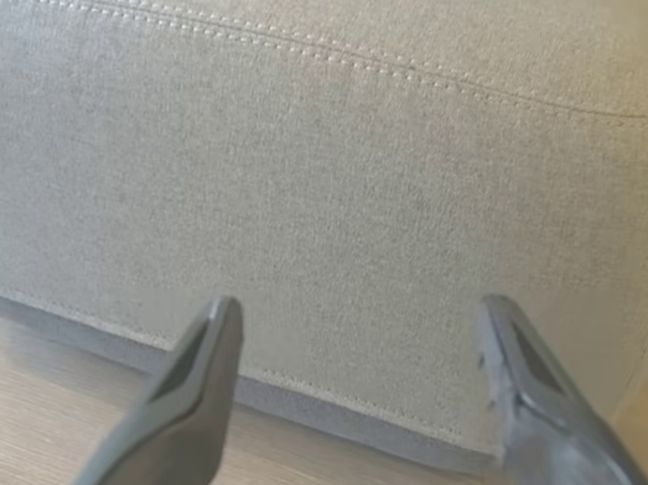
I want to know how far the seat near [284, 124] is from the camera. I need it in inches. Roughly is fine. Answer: Close to 12 in.
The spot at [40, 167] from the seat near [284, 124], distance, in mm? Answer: Around 164 mm.
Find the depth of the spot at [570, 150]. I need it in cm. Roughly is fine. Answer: Roughly 27 cm.
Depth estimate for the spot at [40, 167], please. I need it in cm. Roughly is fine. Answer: I'd say 38 cm.
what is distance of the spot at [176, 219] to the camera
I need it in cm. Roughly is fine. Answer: I'd say 36 cm.
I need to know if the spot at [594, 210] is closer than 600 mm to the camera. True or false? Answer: True
